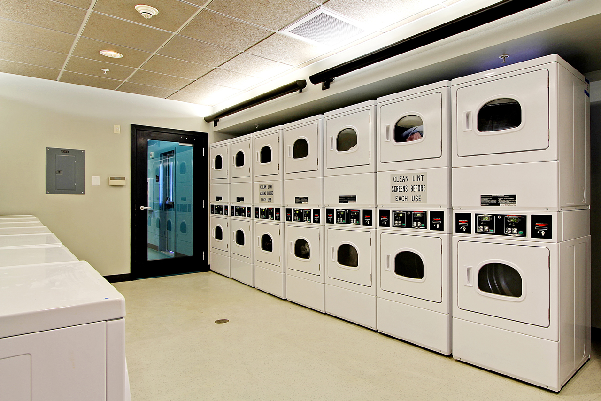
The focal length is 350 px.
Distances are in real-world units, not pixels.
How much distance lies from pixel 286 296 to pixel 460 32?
10.6ft

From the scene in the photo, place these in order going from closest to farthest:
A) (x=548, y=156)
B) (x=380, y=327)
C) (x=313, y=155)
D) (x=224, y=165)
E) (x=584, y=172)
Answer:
1. (x=548, y=156)
2. (x=584, y=172)
3. (x=380, y=327)
4. (x=313, y=155)
5. (x=224, y=165)

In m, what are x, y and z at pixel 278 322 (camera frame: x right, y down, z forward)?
(-0.22, 1.22, 3.47)

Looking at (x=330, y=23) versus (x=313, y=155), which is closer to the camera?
(x=330, y=23)

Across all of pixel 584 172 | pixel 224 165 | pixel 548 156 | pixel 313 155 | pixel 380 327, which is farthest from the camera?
pixel 224 165

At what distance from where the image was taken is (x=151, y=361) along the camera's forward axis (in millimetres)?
2660

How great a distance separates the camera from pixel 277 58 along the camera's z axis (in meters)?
3.85

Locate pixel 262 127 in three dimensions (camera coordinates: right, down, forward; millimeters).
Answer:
(-604, -1174, 5551)

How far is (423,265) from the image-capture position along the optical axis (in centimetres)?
284

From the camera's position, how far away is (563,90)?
90.6 inches

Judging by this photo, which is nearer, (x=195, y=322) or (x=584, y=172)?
(x=584, y=172)

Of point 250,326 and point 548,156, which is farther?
point 250,326

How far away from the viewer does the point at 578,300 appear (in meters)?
2.47

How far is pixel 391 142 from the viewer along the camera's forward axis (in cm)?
306

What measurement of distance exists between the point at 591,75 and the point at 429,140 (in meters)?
1.58

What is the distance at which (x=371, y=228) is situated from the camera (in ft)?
10.6

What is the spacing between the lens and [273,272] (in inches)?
173

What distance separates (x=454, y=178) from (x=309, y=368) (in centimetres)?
179

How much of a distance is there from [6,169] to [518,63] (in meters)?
5.60

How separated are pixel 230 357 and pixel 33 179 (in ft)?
12.5

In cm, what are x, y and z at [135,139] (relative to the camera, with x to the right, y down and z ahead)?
(-251, -93, 530)

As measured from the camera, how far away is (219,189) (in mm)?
5645

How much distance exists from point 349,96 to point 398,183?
49.6 inches
